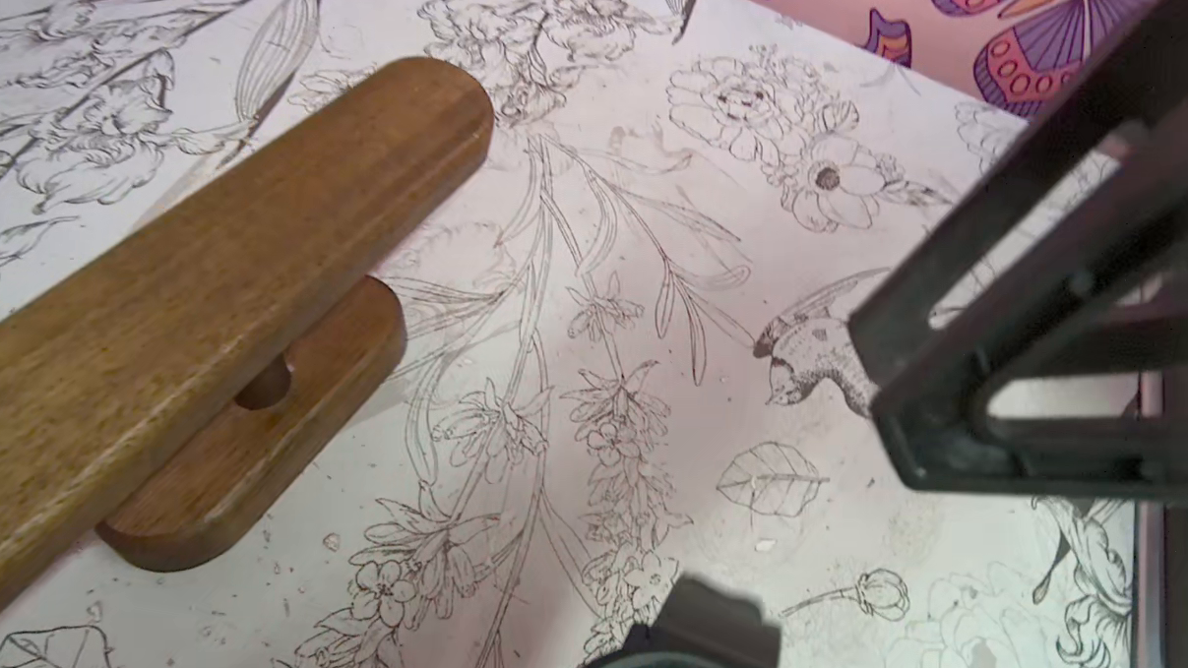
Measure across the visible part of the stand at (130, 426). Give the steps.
True size ~ 9.2 cm
Edge pixels: (43, 295), (214, 554)
Size in pixels = sqrt((214 - 43)**2 + (554 - 295)**2) = 310 px
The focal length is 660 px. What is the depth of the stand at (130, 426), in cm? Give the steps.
Depth = focal length * true size / size in pixels = 660 * 9.2 / 310 = 19.6 cm
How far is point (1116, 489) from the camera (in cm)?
9.2
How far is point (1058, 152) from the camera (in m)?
0.119
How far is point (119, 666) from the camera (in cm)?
20.9
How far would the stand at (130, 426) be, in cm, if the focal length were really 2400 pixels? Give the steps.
Depth = focal length * true size / size in pixels = 2400 * 9.2 / 310 = 71.2 cm
